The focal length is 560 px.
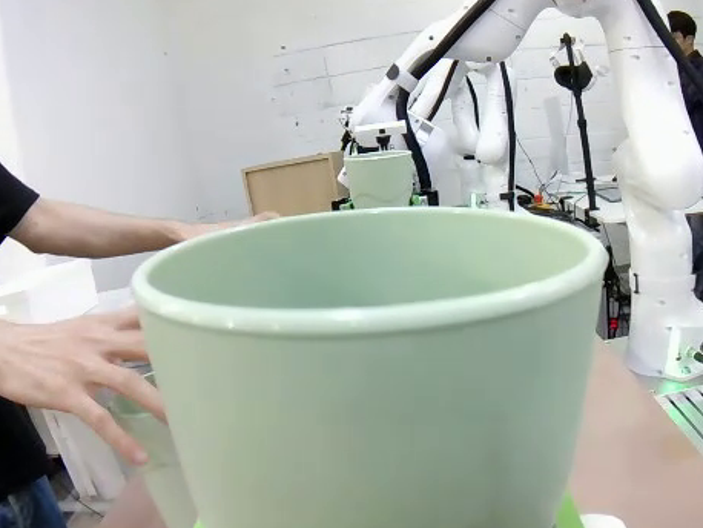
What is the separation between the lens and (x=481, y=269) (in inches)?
4.59

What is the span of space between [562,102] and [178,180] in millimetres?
2327

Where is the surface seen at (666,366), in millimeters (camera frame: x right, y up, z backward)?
(523, -159, -810)

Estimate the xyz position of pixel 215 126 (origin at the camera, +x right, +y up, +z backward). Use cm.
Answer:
(-88.5, 91.3, -352.6)

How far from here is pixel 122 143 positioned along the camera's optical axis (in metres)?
2.533

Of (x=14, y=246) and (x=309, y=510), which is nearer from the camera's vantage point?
(x=309, y=510)

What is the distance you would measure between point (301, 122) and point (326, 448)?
3.645 metres

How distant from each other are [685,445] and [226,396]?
0.533 meters

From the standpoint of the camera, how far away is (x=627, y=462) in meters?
0.452

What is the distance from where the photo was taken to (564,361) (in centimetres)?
7.2

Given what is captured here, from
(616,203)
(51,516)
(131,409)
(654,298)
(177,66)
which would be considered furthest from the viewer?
(177,66)

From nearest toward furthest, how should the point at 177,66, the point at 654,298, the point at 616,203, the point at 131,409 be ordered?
the point at 131,409, the point at 654,298, the point at 616,203, the point at 177,66

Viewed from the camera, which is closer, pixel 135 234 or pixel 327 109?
pixel 135 234

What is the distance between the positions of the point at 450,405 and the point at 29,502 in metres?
0.774

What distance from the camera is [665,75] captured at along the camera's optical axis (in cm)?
67.2

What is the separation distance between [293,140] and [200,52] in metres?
0.868

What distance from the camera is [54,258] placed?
1.810 m

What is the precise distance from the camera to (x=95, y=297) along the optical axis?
5.202ft

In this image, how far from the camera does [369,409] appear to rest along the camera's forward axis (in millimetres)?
64

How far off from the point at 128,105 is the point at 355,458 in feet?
9.741

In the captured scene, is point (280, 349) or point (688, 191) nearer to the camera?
point (280, 349)

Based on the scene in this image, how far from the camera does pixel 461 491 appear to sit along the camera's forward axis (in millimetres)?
70

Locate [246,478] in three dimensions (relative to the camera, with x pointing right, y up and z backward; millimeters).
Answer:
(-15, -30, -73)
